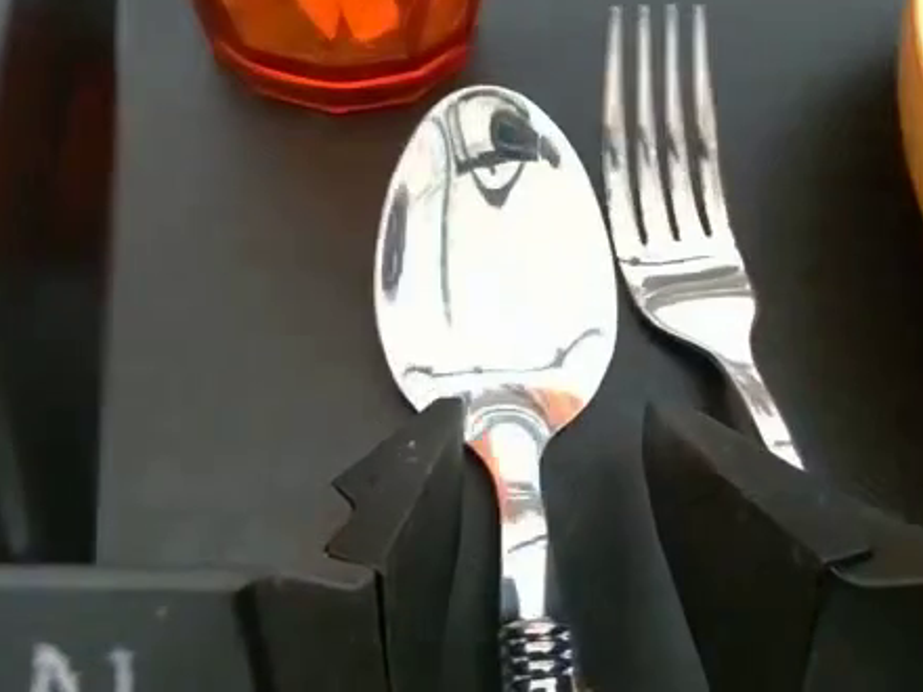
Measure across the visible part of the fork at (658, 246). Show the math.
Actual size ≈ 2.5 cm
Edges: (617, 256), (730, 231)
Size in the image = √((730 − 617)² + (256 − 231)²) = 116 px
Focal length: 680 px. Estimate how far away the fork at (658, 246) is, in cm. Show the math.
Depth = focal length × actual size / size in the image = 680 × 2.5 / 116 = 14.7 cm
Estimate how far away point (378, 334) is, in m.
0.125
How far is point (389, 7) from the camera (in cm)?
13.1
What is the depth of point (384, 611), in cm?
6.2
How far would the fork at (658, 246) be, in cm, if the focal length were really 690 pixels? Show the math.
Depth = focal length × actual size / size in the image = 690 × 2.5 / 116 = 14.9 cm
